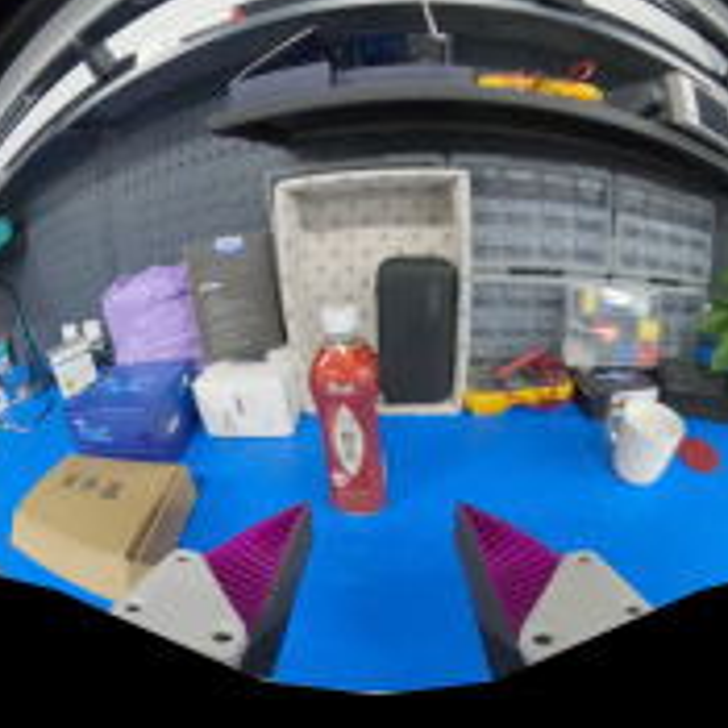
For the log: distance between the white cup at 646,438 and the blue table at 413,526?
around 11.0 inches
Guess how far the white cup at 646,438 is from the lens.
around 12.0 inches
Is the red bottle at 347,426 nearer to the camera than the purple bag at 156,314, or the other way round?
the red bottle
Find the depth of the cardboard box at 101,522.
around 10.8 inches
What's the distance from my viewpoint to the blue table at 413,526?
around 14.0 inches
Any idea how far the purple bag at 156,314 is from the red bottle at 347,426?
around 17.0 inches
The point at 422,576 vs the point at 81,409, which is nearer the lens?
the point at 422,576
What depth does the camera see the point at 551,605 at?
around 2.6 inches
